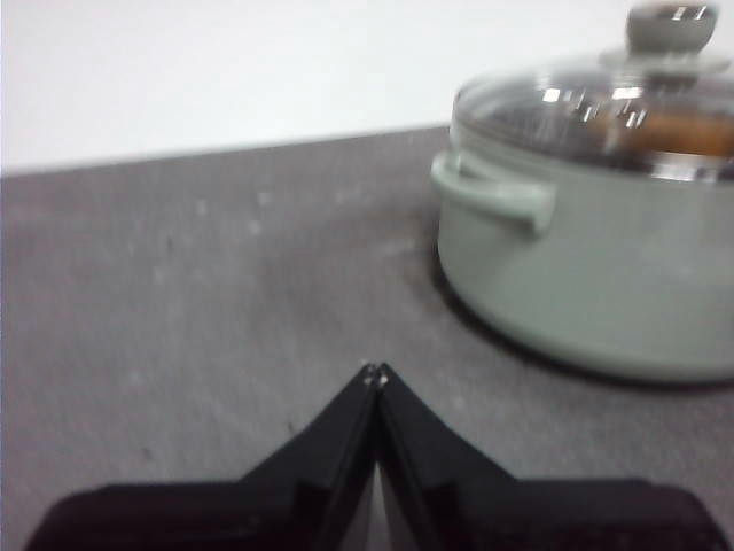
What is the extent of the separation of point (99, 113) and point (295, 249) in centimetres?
37.7

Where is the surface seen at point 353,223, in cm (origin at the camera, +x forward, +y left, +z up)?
(48.9, 2.0, 5.0)

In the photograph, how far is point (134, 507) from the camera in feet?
0.178

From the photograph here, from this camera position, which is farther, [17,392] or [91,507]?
[17,392]

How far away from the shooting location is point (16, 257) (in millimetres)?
442

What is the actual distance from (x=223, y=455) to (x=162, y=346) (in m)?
0.106

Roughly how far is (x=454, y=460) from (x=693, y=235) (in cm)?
19.8

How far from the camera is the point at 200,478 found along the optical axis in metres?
0.253

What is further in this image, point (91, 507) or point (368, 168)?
point (368, 168)

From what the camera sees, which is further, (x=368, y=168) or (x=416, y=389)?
(x=368, y=168)

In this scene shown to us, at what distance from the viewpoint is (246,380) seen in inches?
12.21

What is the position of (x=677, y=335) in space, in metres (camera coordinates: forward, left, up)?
(0.254, -0.146, -0.029)

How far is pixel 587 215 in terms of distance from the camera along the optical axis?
9.62 inches

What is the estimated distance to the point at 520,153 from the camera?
258 mm

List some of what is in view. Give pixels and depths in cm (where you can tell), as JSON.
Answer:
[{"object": "pot", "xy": [586, 287], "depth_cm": 25.9}, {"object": "lid", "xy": [595, 110]}]

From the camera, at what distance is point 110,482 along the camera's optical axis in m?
0.252

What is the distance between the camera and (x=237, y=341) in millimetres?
342

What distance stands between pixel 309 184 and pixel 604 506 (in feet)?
1.798
